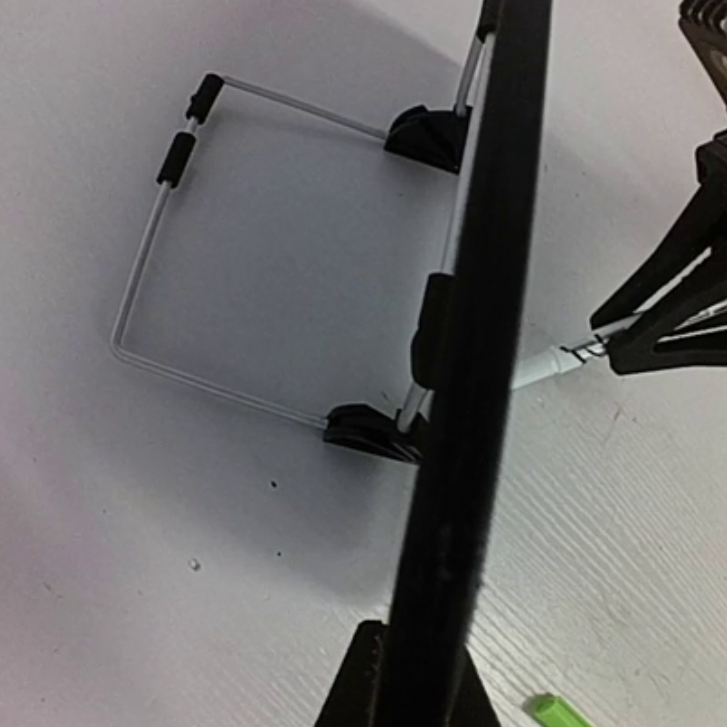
Where does the green cap at column 550, row 709 sit relative to the end effector, in its frame, along all three axes (m)? Answer: right: 0.061, down: 0.169 and forward: 0.077
